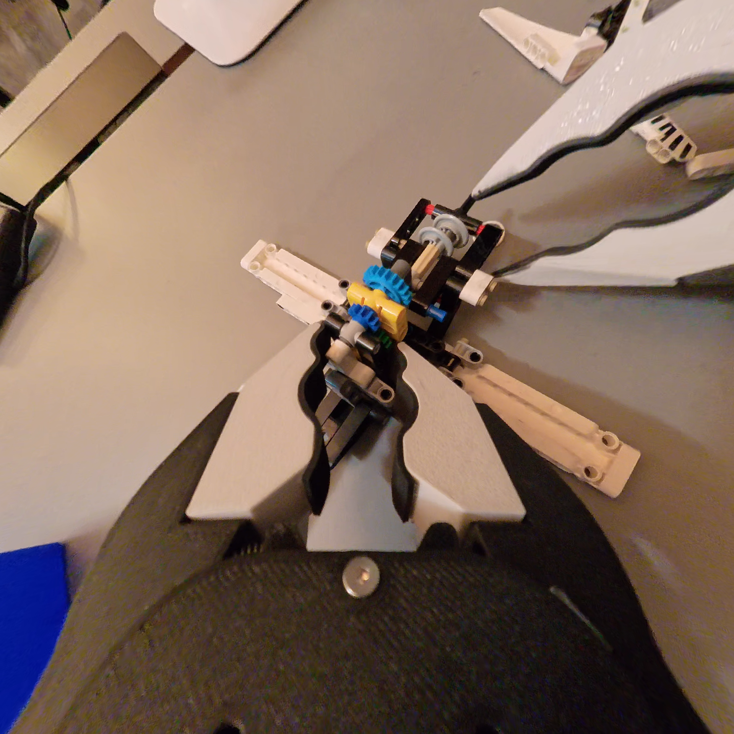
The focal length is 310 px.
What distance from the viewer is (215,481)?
69 millimetres

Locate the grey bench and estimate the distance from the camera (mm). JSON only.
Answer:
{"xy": [198, 238], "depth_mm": 230}

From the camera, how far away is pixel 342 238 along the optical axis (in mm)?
198

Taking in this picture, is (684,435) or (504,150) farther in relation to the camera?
(504,150)

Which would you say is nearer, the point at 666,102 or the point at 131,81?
the point at 666,102

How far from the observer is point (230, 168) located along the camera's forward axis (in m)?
0.237

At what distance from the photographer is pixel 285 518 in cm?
6.7

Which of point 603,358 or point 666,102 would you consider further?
point 603,358

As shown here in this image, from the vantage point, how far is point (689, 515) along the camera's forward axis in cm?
12.6

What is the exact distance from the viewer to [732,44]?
7.9 centimetres

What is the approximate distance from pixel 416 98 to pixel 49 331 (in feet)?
1.084

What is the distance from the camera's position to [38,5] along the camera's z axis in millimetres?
1976

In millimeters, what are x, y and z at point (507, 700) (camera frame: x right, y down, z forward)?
(18, 42, 39)

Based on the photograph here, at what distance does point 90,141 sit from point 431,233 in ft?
1.197

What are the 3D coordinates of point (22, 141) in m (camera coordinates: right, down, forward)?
(-0.359, -0.235, 0.321)

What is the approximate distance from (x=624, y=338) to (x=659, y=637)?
0.402ft

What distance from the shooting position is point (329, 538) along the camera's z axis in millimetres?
161

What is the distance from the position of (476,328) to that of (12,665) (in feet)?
0.970
